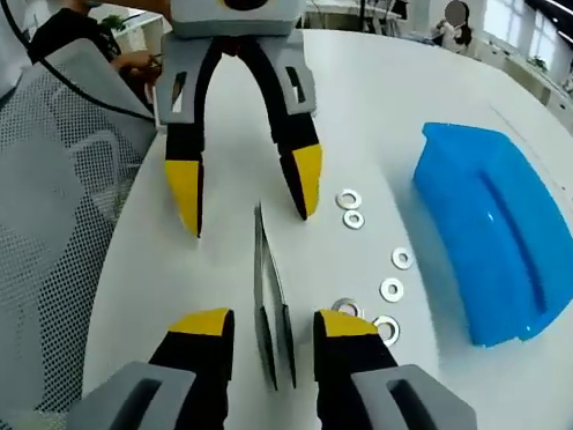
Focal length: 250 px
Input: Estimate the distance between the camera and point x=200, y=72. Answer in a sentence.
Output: That's 0.120 meters.
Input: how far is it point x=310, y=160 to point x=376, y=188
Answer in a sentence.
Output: I'd say 0.070 meters.
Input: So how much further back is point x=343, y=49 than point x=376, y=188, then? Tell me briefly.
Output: Approximately 0.255 meters.
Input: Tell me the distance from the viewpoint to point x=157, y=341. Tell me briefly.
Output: 0.116 meters or so.
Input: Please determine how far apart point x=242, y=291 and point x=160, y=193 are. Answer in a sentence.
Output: They're about 0.111 meters apart.
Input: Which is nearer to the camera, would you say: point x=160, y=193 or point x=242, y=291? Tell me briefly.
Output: Looks like point x=242, y=291.
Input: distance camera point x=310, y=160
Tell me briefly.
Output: Approximately 0.151 meters.
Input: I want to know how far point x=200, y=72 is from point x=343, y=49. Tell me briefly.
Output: Just about 0.466 meters.
